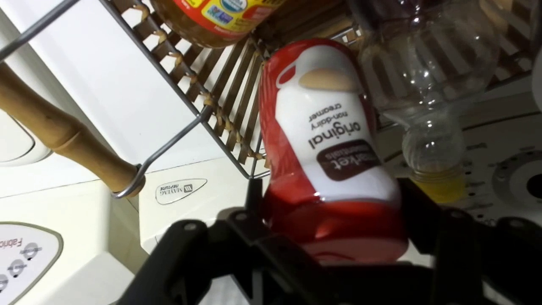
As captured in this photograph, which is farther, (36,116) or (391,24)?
(391,24)

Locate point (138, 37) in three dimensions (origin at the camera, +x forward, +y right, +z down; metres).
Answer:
(0.173, -0.075, -0.065)

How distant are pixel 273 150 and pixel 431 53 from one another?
0.122 m

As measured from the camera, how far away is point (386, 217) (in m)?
0.129

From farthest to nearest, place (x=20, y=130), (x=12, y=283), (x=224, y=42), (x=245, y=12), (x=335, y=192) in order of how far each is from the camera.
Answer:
(x=12, y=283) > (x=20, y=130) > (x=224, y=42) > (x=245, y=12) > (x=335, y=192)

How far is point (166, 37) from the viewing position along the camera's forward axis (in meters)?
0.182

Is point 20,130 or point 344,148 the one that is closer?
point 344,148

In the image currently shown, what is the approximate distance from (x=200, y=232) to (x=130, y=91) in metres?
0.248

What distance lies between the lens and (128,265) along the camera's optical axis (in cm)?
38.7

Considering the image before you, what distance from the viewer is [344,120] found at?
15.0 cm

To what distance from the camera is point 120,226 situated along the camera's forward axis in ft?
1.259

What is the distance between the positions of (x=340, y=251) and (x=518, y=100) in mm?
337

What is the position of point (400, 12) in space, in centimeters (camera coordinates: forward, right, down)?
(18.5, 7.6, -8.4)

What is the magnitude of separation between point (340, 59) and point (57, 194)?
380mm

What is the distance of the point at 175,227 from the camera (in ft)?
0.367

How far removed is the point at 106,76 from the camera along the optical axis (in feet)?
0.969

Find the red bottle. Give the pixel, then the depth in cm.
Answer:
(318, 118), 15.1 cm

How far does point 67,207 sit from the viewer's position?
0.372 m
